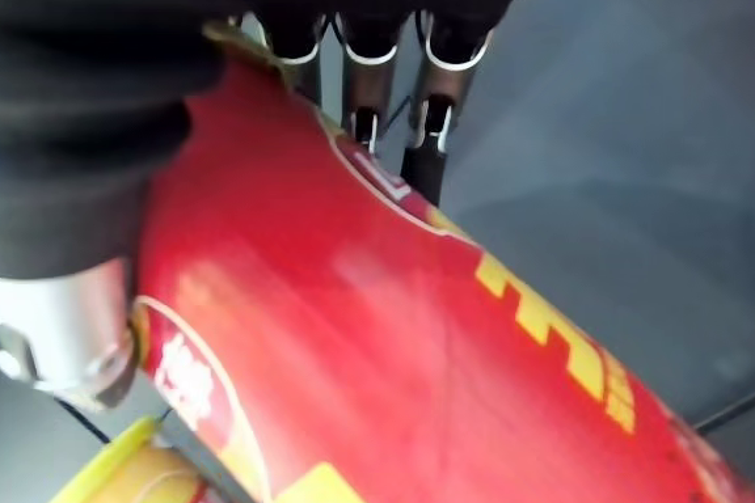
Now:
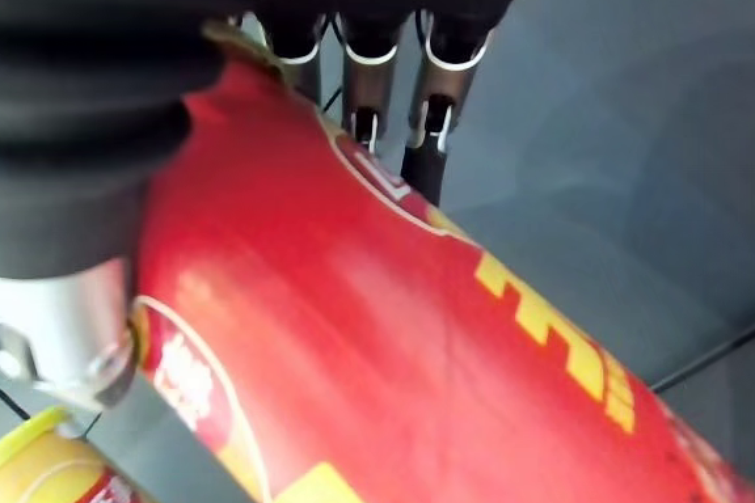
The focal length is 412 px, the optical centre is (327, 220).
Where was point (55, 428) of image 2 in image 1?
[151, 439]
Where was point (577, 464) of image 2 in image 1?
moved
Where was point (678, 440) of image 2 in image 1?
on the gripper
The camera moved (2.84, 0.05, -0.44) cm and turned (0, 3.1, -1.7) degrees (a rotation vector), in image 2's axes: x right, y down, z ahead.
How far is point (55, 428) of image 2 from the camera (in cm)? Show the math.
Same point in image 1: (151, 439)
Lens distortion: small
Without the rotation = (151, 439) rotated by (0, -3.1, 1.7) degrees = (117, 439)
Shift in x = 117 - 55 = 62 px
Pixels from centre = 117 - 327 = -210 px
Depth = (focal length * move right - pixels from centre * move ahead) / shift = (412 * 2.84 - (-210) * (-0.44)) / 62 = (1170.08 - 92.4) / 62 = 1077.68 / 62 = 17.4 cm
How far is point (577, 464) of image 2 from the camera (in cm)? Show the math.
Same point in image 1: it moved, so can't triangulate
Depth by eye ≈ 6.8 cm
